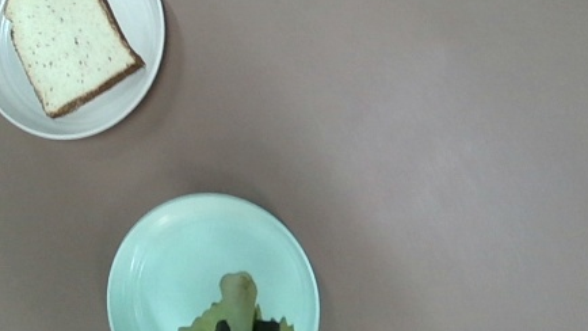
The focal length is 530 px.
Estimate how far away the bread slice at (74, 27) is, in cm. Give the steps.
Actual size: about 10.4 cm
Opposite edges: (20, 60), (109, 7)
Apparent size = sqrt((109 - 20)^2 + (60 - 7)^2) = 104 px
Distance = focal length * actual size / apparent size = 530 * 10.4 / 104 = 53.0 cm
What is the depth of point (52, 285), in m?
0.52
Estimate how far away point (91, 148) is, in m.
0.52
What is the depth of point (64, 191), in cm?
52.2
